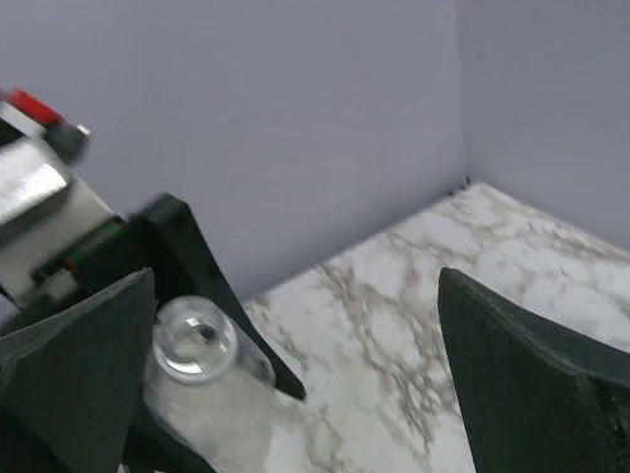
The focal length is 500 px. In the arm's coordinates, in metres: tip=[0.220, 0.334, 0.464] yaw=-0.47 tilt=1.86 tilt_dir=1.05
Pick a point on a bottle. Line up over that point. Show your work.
Bottle: pixel (207, 377)
Spot straight below the gripper: below the picture
Error right in the picture ≈ -0.043 m
Error up in the picture ≈ 0.006 m
Picture right, in the arm's axes = (cos(yaw), sin(yaw)) = (cos(-0.47), sin(-0.47)) = (0.892, -0.453)
Picture up, in the arm's axes = (-sin(yaw), cos(yaw)) = (0.453, 0.892)
Move = error right * picture right + error up * picture up = -0.043 * (0.892, -0.453) + 0.006 * (0.453, 0.892) = (-0.036, 0.025) m
Goal = tip + move = (0.220, 0.334) + (-0.036, 0.025) = (0.184, 0.359) m
Distance to move = sqrt((-0.036)^2 + 0.025^2) = 0.044 m
Lined up before the move (within 0.02 m)? 0.044 >= 0.02, so no
